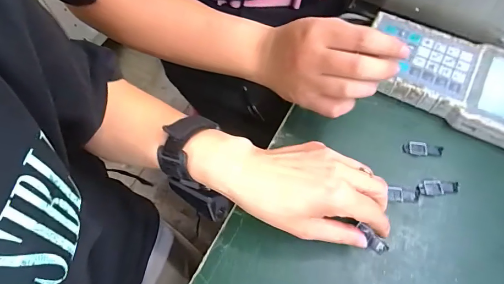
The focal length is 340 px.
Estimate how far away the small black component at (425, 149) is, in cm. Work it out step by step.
Edge pixels: (402, 147), (442, 151)
Real size ≈ 4.4 cm
Size in pixels = sqrt((442 - 402)^2 + (151 - 147)^2) = 40 px
Depth = focal length * real size / size in pixels = 340 * 4.4 / 40 = 37.4 cm
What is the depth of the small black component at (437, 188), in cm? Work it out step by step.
Edge pixels: (417, 188), (458, 188)
Real size ≈ 4.3 cm
Size in pixels = 458 - 417 = 41 px
Depth = focal length * real size / size in pixels = 340 * 4.3 / 41 = 35.7 cm
